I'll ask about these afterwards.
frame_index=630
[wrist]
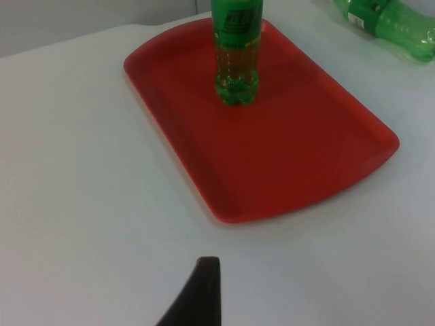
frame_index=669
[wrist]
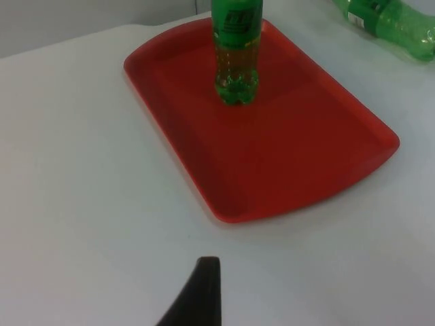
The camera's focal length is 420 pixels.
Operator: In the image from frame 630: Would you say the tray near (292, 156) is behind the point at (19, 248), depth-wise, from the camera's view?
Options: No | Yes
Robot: Yes
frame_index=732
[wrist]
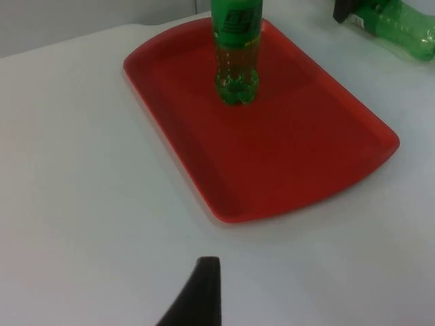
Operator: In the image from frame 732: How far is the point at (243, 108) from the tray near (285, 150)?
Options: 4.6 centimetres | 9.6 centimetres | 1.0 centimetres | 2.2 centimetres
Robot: 9.6 centimetres
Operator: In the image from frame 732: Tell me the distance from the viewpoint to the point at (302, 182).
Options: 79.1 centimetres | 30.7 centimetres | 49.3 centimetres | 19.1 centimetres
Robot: 49.3 centimetres
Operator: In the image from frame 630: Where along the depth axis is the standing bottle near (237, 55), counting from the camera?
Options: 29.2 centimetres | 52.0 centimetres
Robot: 52.0 centimetres
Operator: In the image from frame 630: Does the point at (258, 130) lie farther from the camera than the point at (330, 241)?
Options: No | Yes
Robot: Yes
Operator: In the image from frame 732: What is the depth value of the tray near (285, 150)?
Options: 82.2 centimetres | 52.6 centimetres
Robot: 52.6 centimetres
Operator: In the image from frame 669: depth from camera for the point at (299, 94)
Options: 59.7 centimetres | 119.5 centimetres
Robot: 59.7 centimetres
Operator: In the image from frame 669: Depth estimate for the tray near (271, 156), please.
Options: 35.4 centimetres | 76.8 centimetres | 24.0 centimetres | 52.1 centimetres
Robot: 52.1 centimetres
